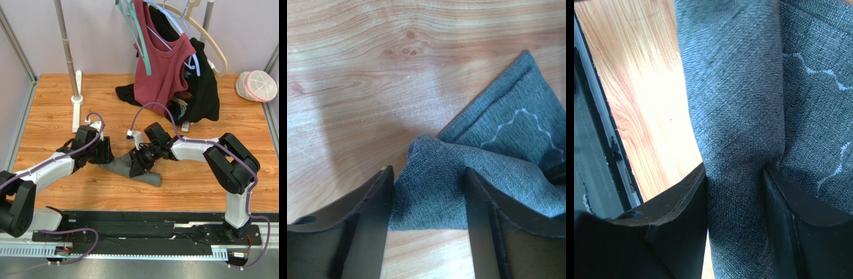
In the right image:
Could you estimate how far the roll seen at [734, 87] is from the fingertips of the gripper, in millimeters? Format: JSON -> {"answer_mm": 53}
